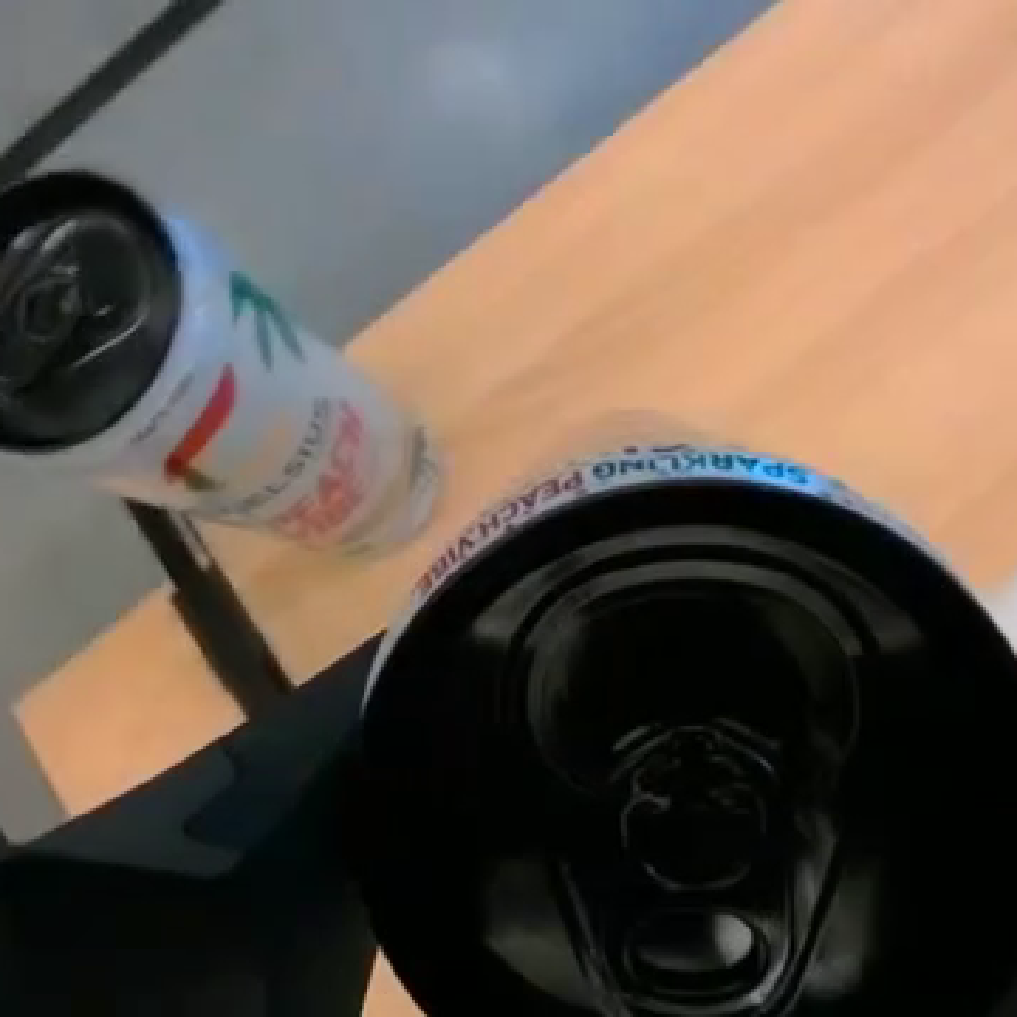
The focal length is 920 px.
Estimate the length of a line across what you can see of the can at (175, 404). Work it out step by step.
Actual size: about 5.4 cm
Opposite edges: (142, 502), (226, 256)
Apparent size = sqrt((226 - 142)^2 + (502 - 256)^2) = 260 px
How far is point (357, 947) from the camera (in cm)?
8.1
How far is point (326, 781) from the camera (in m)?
0.072
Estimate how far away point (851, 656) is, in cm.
7.6
